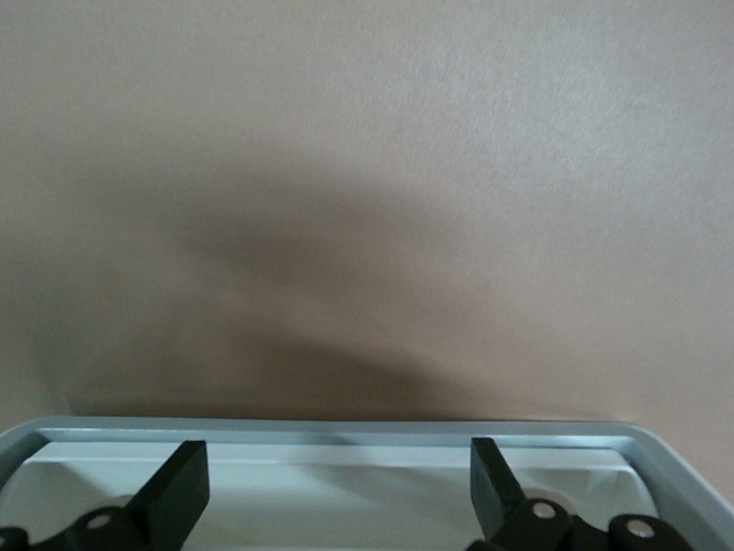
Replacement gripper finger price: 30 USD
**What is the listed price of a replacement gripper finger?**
30 USD

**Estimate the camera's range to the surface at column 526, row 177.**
Roughly 16.9 cm.

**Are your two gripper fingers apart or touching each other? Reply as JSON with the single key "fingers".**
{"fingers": "apart"}

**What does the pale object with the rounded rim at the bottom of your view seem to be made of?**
It seems to be made of smooth, hard plastic.

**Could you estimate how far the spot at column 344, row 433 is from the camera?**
Looks like 18.6 cm.

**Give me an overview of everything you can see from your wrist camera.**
Most of the view is a plain, beige-brown surface with a soft, dark shadow across its left and middle. Along the bottom is part of a pale, tray-like object with a grey, rounded rim. Two black gripper fingers with round metal fasteners reach in over it from the bottom edge.

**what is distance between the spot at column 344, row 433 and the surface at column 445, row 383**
Estimated: 4.8 cm.

